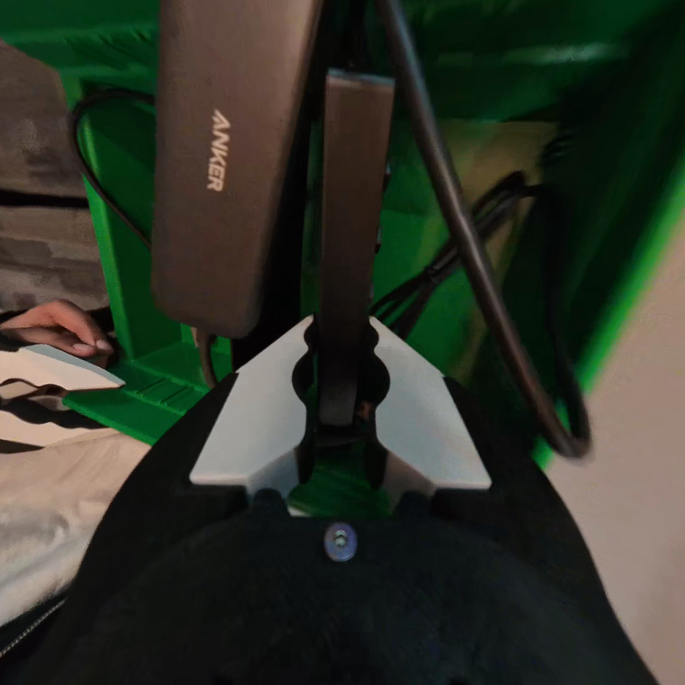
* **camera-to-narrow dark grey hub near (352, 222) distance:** 0.093 metres.
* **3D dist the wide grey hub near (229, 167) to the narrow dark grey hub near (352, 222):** 0.040 metres.
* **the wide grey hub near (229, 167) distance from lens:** 0.086 metres.
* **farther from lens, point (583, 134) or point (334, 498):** Point (334, 498).
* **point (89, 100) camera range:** 0.174 metres.
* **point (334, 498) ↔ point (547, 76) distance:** 0.207 metres.
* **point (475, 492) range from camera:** 0.062 metres.
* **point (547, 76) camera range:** 0.110 metres.
